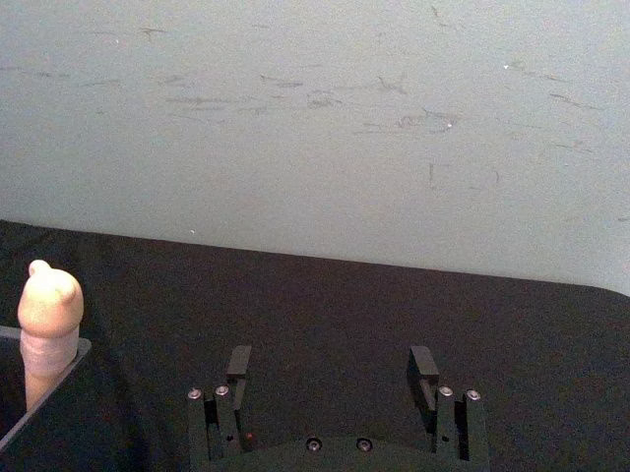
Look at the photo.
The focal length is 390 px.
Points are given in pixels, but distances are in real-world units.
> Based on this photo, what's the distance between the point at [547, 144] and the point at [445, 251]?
0.138 metres.
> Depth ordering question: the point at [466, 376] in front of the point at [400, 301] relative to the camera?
Yes.
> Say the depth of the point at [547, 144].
0.346 metres.
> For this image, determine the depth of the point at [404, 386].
0.284 metres.
